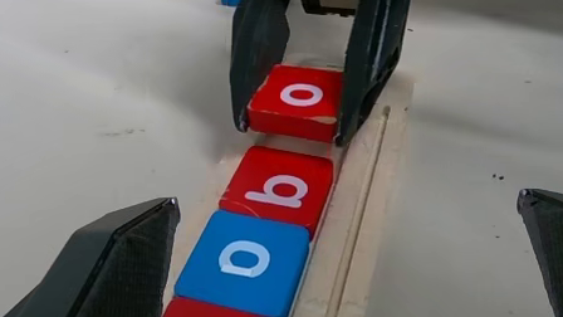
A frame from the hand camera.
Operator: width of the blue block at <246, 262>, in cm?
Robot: Around 3 cm
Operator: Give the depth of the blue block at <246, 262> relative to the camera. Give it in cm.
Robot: Around 12 cm
